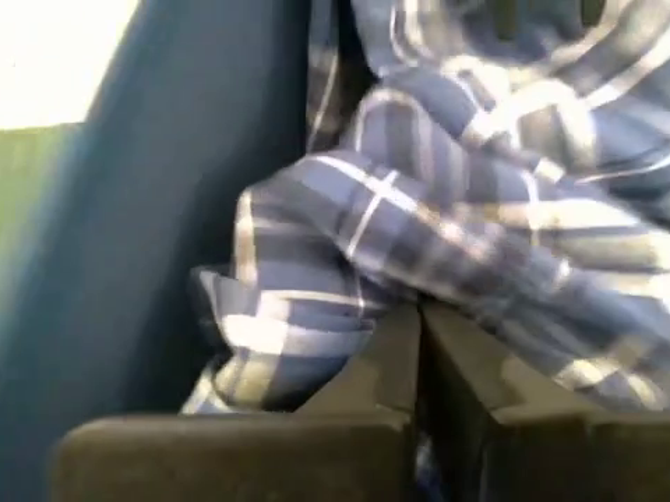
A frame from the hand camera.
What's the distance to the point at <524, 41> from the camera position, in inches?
4.6 inches
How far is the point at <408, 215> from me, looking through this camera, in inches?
3.7 inches
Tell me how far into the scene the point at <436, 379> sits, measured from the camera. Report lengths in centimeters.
8.4 centimeters
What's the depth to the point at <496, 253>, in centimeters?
9.3 centimeters
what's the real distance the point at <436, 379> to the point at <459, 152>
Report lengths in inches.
2.1 inches
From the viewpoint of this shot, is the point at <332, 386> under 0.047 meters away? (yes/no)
no
